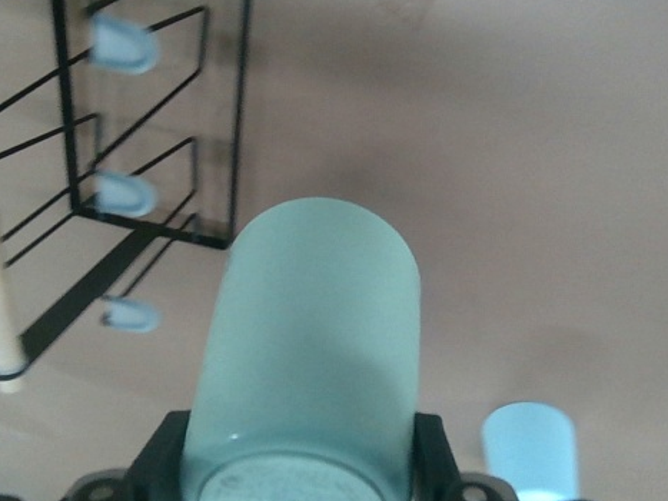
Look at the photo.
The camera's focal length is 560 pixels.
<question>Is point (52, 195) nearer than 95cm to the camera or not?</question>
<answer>yes</answer>
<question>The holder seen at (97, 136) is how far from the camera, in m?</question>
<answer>0.413</answer>
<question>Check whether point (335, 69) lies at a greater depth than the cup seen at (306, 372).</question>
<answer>yes</answer>
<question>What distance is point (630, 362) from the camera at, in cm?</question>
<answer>42.6</answer>
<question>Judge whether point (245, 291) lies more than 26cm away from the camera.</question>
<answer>no</answer>
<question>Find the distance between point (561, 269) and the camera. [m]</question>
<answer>0.397</answer>
